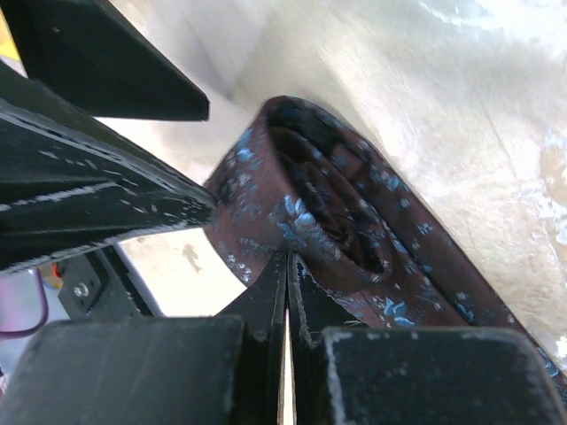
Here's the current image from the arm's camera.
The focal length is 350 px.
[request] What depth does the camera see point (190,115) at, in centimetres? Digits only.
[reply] 17.5
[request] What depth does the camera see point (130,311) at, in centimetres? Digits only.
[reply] 30.9
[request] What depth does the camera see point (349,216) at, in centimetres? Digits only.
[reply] 14.8
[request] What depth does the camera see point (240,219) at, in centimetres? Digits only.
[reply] 14.1
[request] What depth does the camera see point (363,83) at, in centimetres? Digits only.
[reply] 15.2
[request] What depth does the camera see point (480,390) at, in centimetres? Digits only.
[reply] 3.1
